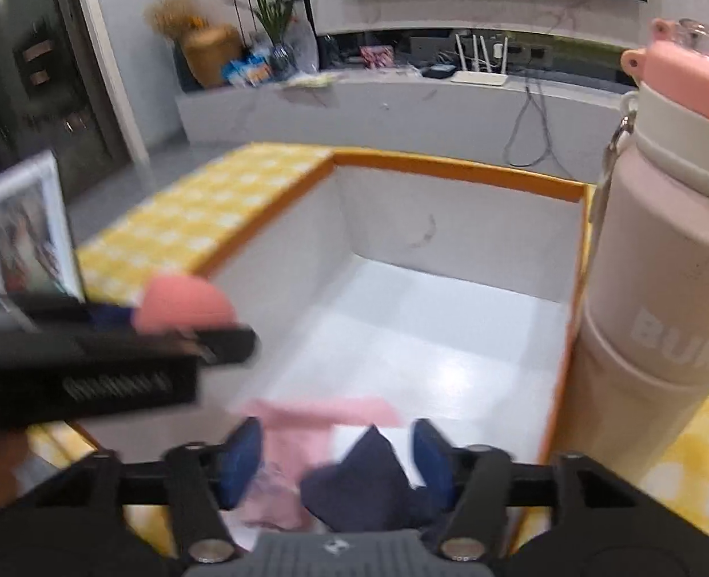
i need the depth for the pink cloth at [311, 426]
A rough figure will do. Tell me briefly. About 263 mm.
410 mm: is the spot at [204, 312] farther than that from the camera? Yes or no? No
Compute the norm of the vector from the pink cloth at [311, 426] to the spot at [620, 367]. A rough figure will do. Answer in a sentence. The distance is about 189 mm.
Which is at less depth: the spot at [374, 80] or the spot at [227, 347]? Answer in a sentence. The spot at [227, 347] is nearer the lens.
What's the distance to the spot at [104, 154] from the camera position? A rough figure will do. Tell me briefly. Somewhere near 2058 mm.
